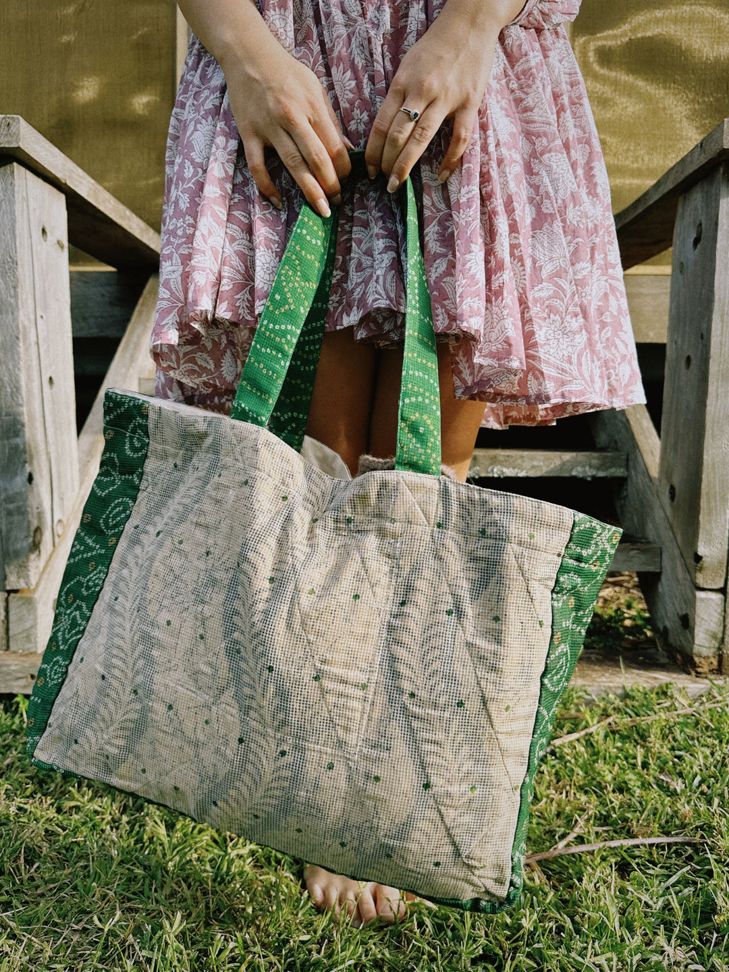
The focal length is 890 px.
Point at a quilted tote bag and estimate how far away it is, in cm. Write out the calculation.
Location: (319, 619)
Edge pixels: (126, 392), (499, 905)
Apparent span = √((499 - 126)² + (905 - 392)²) = 634 px
True span ≈ 52.8 cm
Distance = focal length × true span / apparent span = 890 × 52.8 / 634 = 74.1 cm
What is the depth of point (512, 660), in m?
0.717
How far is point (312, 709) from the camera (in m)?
0.714
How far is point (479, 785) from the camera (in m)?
0.715
